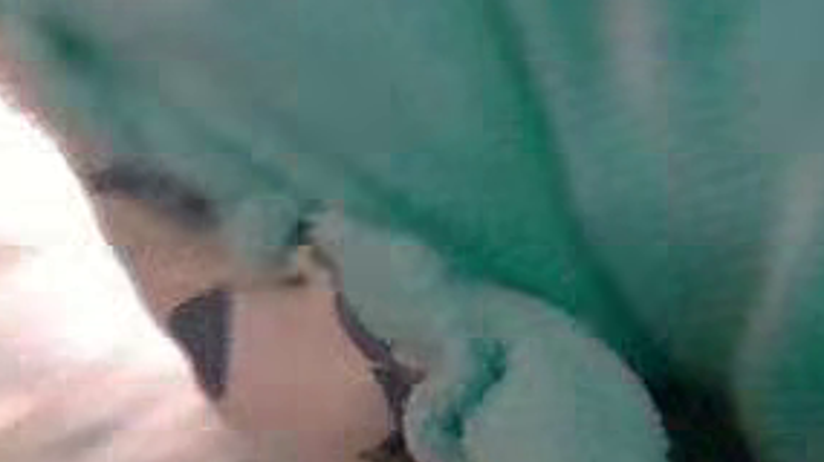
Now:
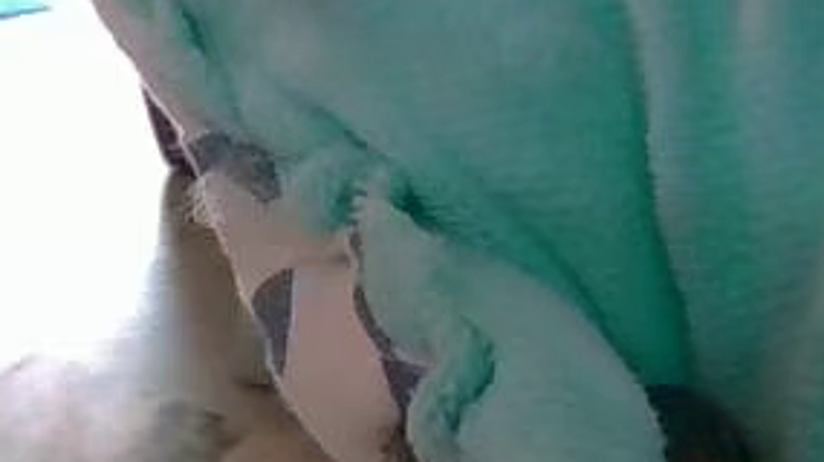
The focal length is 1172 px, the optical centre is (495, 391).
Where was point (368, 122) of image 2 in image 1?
moved
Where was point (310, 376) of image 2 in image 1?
moved
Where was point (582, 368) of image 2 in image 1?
moved
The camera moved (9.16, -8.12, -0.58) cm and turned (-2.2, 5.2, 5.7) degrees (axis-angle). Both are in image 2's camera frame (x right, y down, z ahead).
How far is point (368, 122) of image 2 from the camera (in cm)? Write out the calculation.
Match in image 1: it moved, so can't triangulate
Depth by eye ~ 9.6 cm
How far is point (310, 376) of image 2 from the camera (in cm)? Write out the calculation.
Match in image 1: it moved, so can't triangulate
Depth by eye ~ 10.4 cm
